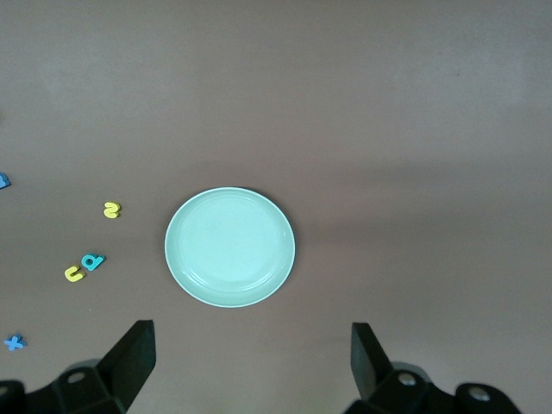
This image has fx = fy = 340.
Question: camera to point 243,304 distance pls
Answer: about 53.9cm

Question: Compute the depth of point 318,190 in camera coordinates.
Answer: about 51.6cm

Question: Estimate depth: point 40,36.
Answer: about 44.1cm

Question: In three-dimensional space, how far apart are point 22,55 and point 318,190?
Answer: about 44.9cm

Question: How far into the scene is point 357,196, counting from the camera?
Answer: about 52.1cm

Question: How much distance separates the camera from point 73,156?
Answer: about 48.5cm

